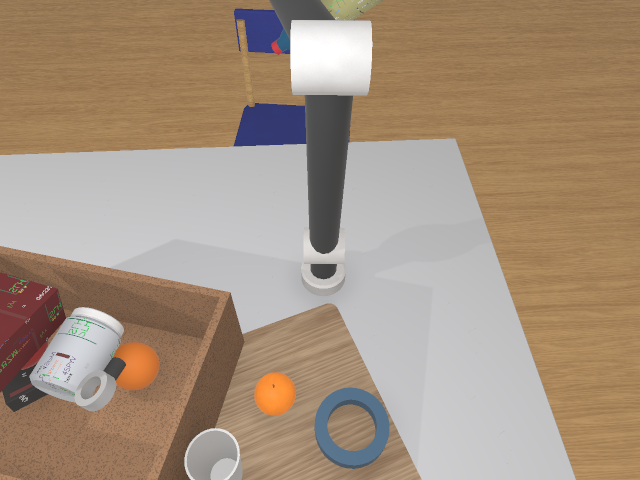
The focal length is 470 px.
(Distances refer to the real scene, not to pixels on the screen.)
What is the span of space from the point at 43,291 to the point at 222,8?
317.1cm

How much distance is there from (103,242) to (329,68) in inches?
28.48

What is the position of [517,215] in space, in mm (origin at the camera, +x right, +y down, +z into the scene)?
(921, -114, 2180)

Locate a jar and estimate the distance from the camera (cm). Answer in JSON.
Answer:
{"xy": [77, 352], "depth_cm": 66.0}

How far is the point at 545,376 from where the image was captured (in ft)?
5.629

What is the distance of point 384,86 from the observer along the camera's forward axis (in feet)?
9.108

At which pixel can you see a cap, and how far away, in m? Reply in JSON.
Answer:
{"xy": [115, 367], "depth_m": 0.687}

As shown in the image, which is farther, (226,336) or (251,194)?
(251,194)

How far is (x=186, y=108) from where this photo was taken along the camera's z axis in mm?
2638

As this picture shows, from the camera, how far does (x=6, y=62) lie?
2.897 metres

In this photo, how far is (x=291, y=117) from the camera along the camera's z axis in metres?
1.880

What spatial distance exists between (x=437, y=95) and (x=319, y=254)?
2231 mm

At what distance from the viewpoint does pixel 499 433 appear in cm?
73.2

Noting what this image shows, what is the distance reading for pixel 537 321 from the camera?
1.850 meters

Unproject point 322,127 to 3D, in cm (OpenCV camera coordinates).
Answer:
(0.3, -11.6, 48.4)

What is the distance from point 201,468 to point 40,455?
0.261 meters

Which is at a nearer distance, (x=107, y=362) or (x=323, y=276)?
(x=107, y=362)

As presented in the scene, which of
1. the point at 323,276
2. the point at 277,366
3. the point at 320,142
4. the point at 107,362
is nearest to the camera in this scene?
the point at 320,142

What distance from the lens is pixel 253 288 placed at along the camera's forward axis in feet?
2.912
